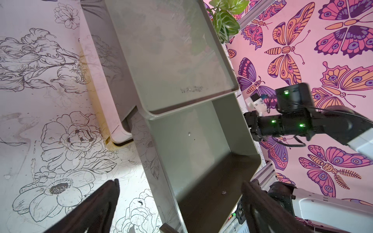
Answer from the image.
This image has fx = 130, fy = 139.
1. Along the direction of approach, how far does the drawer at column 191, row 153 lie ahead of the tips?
about 103 millimeters
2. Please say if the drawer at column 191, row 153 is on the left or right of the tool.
right
